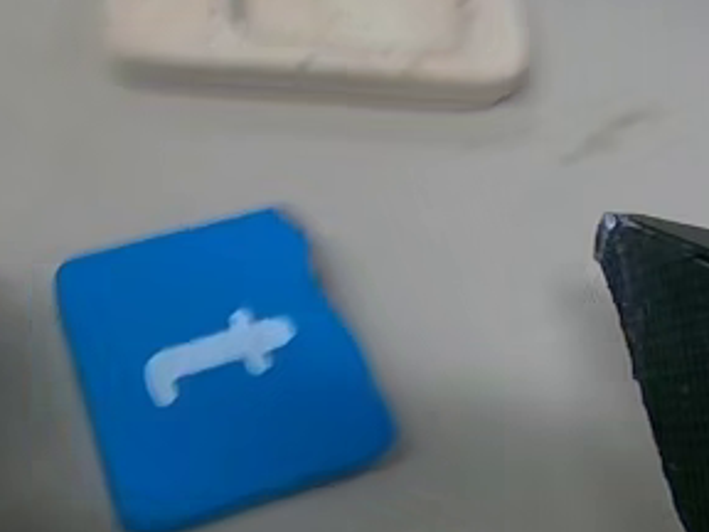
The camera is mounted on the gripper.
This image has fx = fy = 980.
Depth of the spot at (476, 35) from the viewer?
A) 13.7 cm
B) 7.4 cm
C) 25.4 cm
A)
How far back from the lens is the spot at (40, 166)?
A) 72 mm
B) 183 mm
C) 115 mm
C)
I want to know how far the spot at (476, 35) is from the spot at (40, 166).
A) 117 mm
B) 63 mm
B)
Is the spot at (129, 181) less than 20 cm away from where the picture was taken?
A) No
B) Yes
B)
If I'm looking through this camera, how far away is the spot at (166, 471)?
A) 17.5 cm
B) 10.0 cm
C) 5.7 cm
B)
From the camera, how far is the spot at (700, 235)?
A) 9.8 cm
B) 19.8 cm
A)
